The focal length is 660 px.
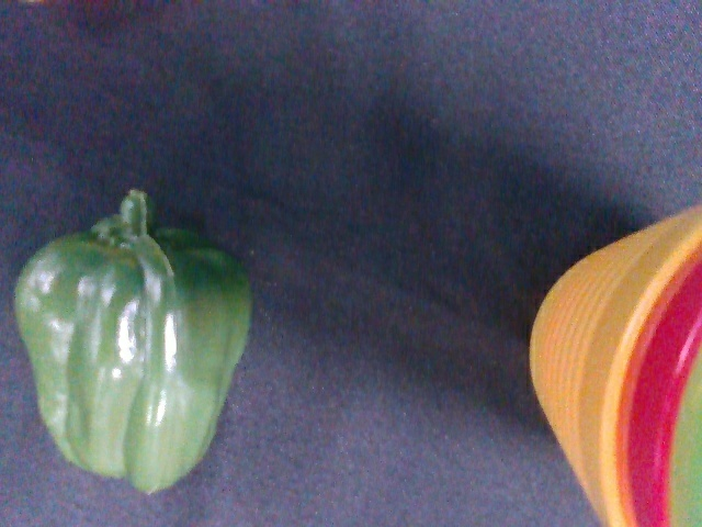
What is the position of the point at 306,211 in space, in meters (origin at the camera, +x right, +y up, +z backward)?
(-0.012, 0.014, -0.174)

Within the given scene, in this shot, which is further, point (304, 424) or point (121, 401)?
point (304, 424)

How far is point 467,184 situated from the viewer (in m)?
0.173

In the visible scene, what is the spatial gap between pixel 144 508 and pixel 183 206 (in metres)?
0.079

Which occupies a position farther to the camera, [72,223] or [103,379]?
[72,223]

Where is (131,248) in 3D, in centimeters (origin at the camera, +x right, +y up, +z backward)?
(-4.6, 0.3, -13.8)

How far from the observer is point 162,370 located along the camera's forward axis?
13.4cm

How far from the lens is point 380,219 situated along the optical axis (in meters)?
0.174

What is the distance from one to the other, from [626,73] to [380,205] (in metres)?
0.071

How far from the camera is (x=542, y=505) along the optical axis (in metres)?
0.173

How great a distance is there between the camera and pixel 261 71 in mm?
174

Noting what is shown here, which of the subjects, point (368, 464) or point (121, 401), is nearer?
point (121, 401)

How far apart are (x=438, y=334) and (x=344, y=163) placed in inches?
2.00

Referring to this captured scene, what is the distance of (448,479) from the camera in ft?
0.568

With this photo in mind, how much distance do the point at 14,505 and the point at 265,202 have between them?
103mm

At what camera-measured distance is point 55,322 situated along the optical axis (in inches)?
5.41

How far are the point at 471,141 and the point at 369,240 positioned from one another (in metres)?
0.037

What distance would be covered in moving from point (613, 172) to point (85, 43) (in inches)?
5.54

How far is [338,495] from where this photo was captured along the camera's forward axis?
0.174 m

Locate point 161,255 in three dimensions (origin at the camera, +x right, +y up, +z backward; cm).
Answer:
(-3.8, 0.2, -13.5)

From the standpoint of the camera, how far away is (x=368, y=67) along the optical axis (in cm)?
17.4
